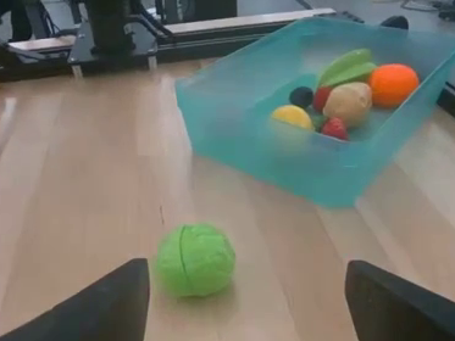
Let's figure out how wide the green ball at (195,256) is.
50 mm, roughly.
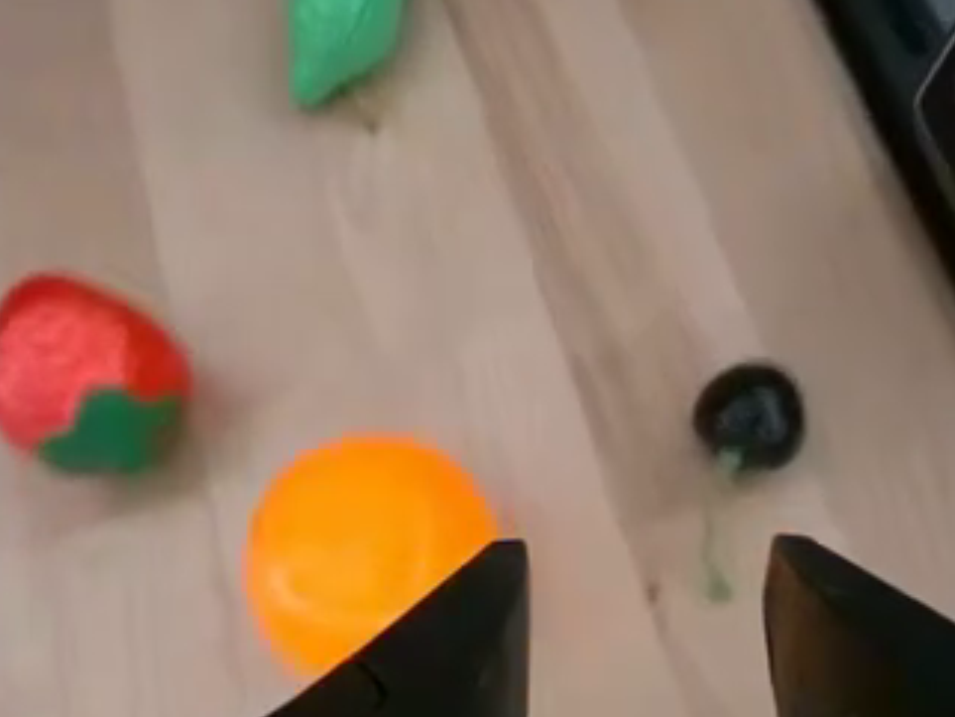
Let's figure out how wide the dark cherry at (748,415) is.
24 mm, roughly.
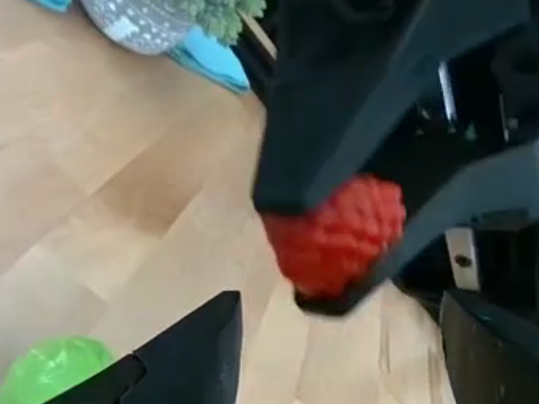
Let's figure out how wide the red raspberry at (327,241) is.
17 mm, roughly.
